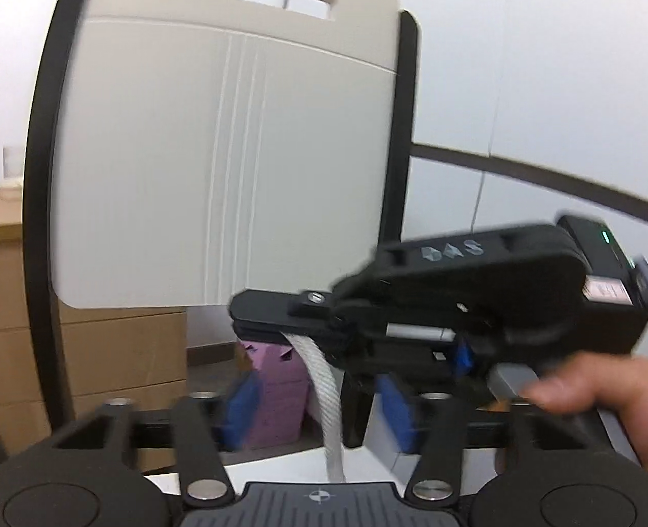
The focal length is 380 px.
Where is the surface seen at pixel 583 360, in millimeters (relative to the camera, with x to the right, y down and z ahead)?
(104, 37, 124)

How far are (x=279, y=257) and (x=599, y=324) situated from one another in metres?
0.258

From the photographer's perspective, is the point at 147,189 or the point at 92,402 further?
the point at 92,402

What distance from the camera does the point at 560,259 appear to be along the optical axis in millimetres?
116

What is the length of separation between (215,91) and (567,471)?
313 mm

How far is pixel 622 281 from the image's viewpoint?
13.4 cm

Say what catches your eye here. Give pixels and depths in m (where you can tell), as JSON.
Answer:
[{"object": "wooden cabinet", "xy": [120, 354], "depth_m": 0.577}, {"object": "pink box", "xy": [278, 395], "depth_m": 0.852}, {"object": "white lace", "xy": [327, 406]}]

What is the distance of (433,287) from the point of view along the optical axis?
5.29 inches

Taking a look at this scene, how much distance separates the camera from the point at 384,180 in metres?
0.367

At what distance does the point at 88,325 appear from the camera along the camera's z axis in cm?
52.9

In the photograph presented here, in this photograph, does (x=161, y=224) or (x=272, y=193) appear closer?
(x=161, y=224)

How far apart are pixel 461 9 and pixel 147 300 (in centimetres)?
63.7

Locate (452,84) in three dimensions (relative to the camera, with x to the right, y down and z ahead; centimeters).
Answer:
(21.0, -29.5, 55.4)

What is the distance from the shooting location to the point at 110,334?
556 millimetres

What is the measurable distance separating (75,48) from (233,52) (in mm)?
130

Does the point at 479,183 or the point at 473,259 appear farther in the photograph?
the point at 479,183

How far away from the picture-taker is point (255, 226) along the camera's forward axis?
317 millimetres

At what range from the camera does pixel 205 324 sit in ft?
3.911
